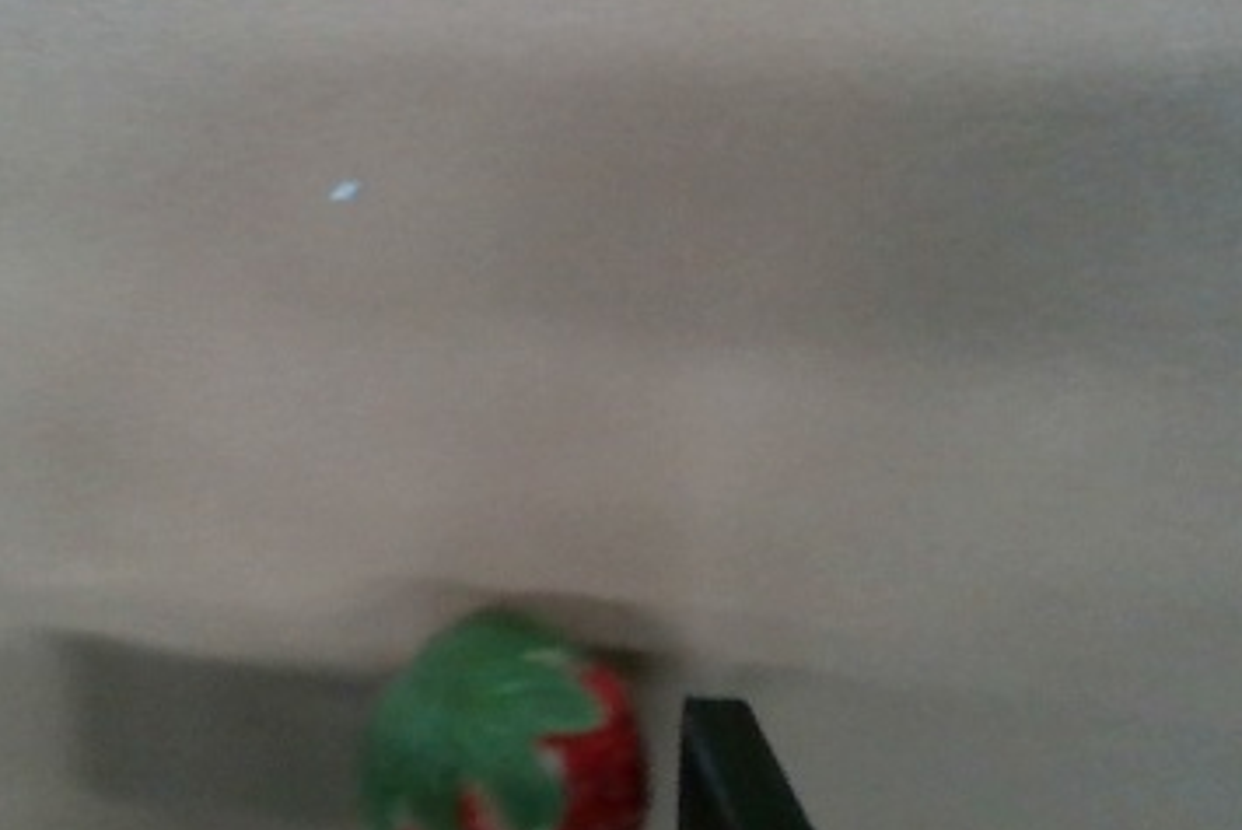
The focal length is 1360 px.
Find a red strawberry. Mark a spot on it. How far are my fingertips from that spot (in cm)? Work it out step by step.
Where the fingertips would meet: pixel (332, 733), depth ~ 16.4 cm
Red strawberry: pixel (502, 786), depth ~ 13.8 cm
Ahead = object depth - fingertip depth = 13.8 - 16.4 = -2.6 cm
Right of the fingertips ~ 1.9 cm
Down from the fingertips ~ -0.4 cm
Total distance = sqrt(ahead**2 + right**2 + down**2) = sqrt((-2.6)**2 + 1.9**2 + (-0.4)**2) = 3.2 cm
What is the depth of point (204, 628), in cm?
15.9
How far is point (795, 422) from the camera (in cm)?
14.7
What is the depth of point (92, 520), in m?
0.158
